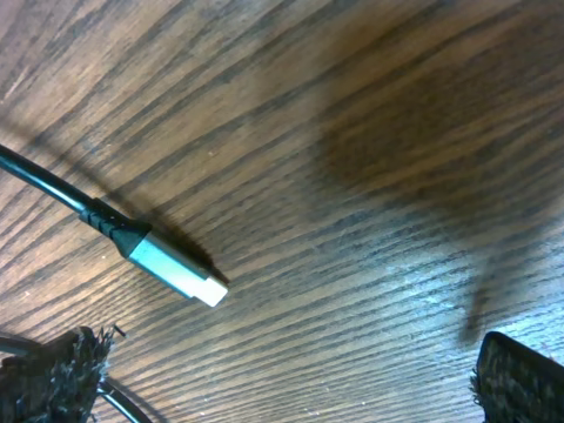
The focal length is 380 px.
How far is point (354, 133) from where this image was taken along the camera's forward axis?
8.3 centimetres

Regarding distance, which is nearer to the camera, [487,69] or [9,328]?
[487,69]

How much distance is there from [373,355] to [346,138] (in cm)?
6.6

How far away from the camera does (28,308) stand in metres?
0.140

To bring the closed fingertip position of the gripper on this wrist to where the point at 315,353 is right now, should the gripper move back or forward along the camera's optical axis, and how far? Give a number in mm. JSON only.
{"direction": "forward", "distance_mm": 22}

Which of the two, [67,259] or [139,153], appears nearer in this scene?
[139,153]

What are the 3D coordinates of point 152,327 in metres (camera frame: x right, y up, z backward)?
(-0.043, -0.039, -0.129)

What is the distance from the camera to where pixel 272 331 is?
11.7 centimetres

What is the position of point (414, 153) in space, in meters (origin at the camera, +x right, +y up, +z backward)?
(0.029, 0.013, -0.082)

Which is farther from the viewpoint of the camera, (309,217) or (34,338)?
(34,338)

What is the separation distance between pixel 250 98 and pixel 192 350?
0.088 metres

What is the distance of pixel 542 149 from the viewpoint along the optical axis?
7.6cm

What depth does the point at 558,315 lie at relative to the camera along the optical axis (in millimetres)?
92

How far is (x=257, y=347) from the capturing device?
122 millimetres

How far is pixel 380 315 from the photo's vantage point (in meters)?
0.105

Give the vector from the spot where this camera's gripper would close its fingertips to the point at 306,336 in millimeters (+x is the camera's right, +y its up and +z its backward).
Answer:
(4, -3, -20)

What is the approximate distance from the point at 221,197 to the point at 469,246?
0.204ft

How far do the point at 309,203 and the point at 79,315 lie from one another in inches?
3.77

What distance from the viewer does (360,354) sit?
0.113 meters

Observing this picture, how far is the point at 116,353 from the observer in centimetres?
14.0

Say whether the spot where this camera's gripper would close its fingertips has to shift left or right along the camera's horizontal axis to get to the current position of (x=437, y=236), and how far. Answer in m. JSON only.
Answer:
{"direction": "right", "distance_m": 0.034}

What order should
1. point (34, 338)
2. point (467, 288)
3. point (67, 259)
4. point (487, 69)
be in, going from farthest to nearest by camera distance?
point (34, 338) > point (67, 259) > point (467, 288) > point (487, 69)

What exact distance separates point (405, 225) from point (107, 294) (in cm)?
9.7

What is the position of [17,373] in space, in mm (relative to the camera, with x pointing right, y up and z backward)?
(-48, -29, -70)

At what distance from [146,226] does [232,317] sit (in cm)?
3.9

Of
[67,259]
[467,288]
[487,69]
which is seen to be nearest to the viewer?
[487,69]

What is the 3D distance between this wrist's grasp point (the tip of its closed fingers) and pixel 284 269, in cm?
2.1
